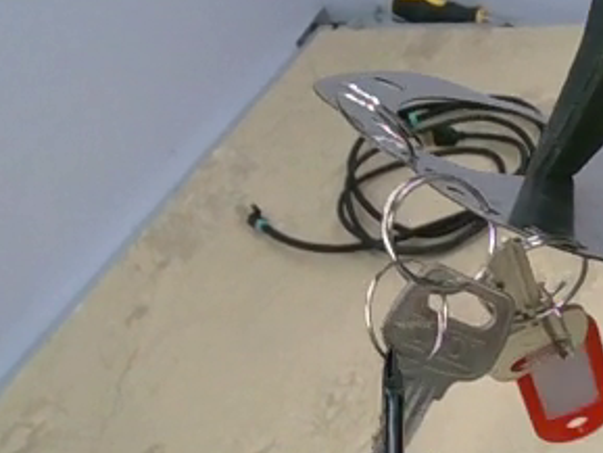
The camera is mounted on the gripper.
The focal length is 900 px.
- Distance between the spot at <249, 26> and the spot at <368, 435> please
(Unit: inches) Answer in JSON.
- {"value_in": 21.5}
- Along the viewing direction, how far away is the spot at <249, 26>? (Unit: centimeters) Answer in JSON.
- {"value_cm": 97.6}
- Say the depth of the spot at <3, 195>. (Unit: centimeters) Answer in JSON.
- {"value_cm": 78.1}
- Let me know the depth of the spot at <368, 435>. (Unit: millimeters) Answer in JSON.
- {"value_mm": 553}
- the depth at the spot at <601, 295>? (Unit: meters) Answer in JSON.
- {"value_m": 0.558}
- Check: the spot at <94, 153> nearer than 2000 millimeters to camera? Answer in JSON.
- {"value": true}
